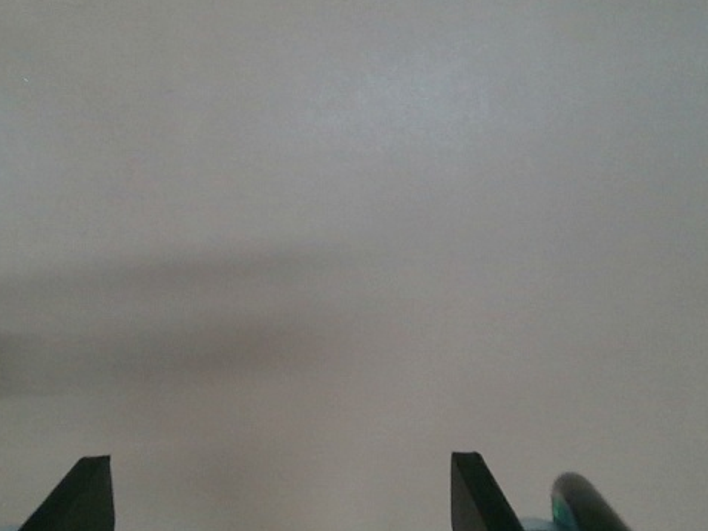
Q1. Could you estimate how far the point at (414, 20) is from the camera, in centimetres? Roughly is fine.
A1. around 58 cm

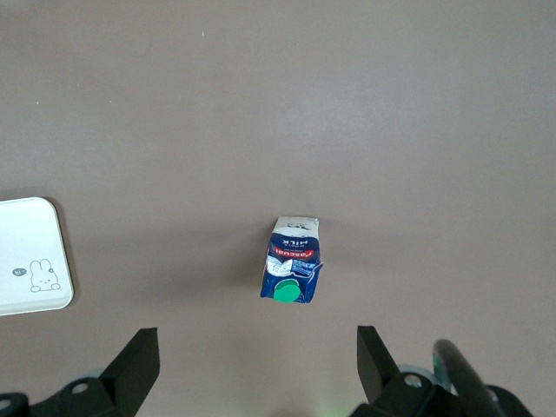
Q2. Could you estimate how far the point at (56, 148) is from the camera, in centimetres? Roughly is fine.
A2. around 61 cm

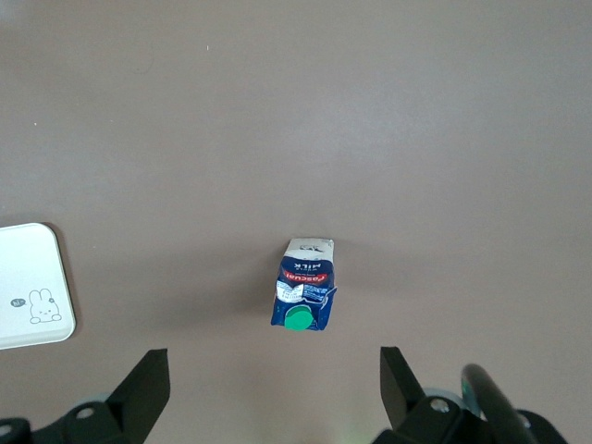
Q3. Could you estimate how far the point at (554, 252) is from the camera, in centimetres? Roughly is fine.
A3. around 60 cm

